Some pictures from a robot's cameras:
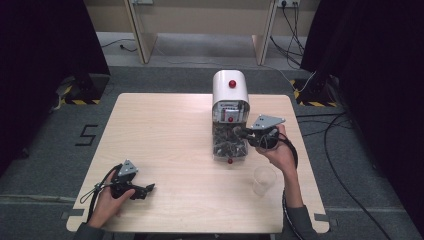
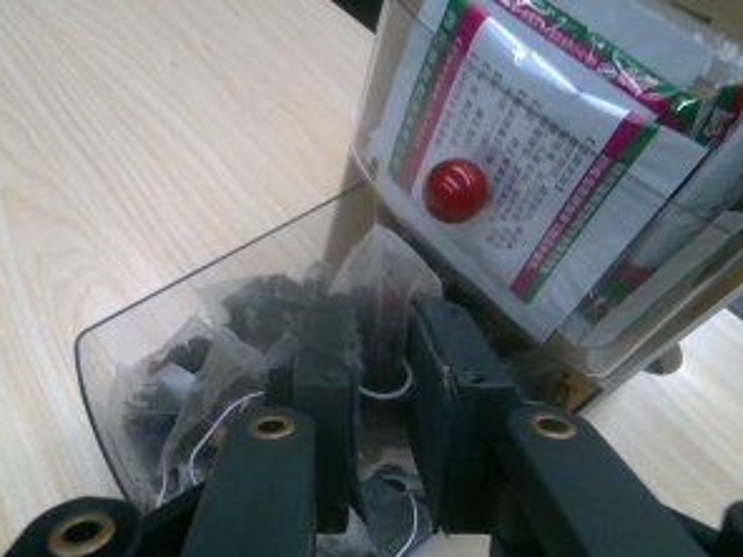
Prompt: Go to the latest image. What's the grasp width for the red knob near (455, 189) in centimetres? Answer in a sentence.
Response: From the image, the width of the red knob near (455, 189) is estimated at 1.7 cm.

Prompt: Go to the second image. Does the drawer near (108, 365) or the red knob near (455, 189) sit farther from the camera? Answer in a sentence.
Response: Of the drawer near (108, 365) and the red knob near (455, 189), the more remote from the camera is the drawer.

